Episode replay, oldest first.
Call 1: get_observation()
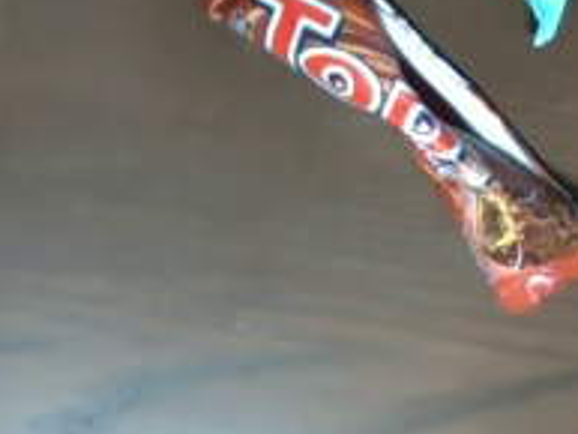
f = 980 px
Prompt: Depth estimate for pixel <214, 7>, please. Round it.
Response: Approx. 35 centimeters.

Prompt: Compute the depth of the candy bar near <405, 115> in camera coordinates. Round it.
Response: Approx. 33 centimeters.

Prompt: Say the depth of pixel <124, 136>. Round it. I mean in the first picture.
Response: Approx. 36 centimeters.

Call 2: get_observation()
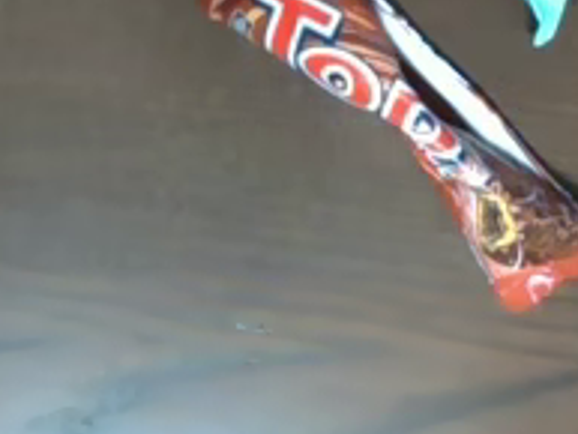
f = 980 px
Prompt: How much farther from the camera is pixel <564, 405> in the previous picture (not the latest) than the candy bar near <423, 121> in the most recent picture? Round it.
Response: 5 centimeters.

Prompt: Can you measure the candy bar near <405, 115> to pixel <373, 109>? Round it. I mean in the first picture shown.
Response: Approx. 1 centimeter.

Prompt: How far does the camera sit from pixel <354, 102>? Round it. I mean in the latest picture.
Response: Approx. 37 centimeters.

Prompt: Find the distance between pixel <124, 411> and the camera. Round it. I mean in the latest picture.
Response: Approx. 36 centimeters.

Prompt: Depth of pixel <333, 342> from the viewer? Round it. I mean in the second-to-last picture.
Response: Approx. 37 centimeters.

